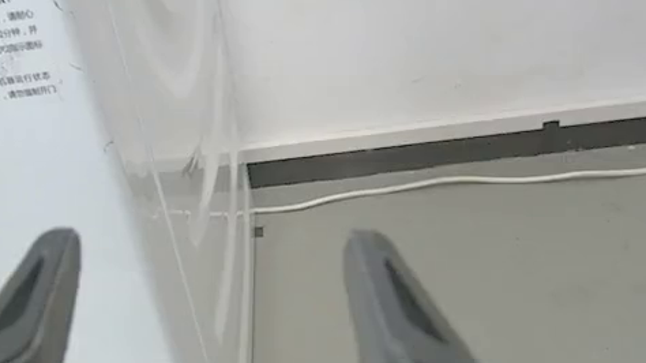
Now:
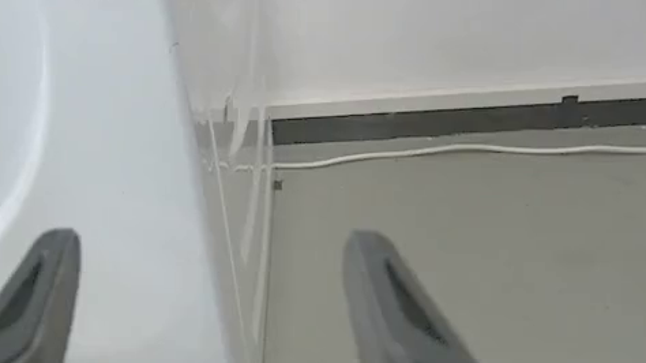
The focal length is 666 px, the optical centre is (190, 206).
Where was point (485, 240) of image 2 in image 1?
[476, 280]
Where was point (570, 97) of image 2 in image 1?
[551, 122]
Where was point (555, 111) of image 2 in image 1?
[538, 137]
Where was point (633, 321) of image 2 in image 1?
[635, 361]
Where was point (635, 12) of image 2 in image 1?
[611, 34]
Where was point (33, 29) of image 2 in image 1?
out of view
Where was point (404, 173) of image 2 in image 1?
[387, 212]
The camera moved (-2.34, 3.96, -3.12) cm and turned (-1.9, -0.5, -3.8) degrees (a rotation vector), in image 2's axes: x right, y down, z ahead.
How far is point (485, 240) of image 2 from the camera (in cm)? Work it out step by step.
Match in image 1: (476, 280)
Lens distortion: small
With the camera's turn undone = (476, 280) rotated by (1.9, 0.5, 3.8) degrees = (477, 277)
Disparity in y = 277 − 240 = 37 px
Pixels from centre = 277 − 206 = 71 px
Depth = (focal length × move down − pixels from centre × move ahead) ÷ disparity = (666 × 3.96 − 71 × (-3.12)) ÷ 37 = (2637.36 − (-221.52)) ÷ 37 = 2858.88 ÷ 37 = 77.3 cm
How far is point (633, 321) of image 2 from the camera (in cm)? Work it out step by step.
Match in image 1: (635, 361)
Lens distortion: too large to triangulate
Depth ≈ 65.1 cm
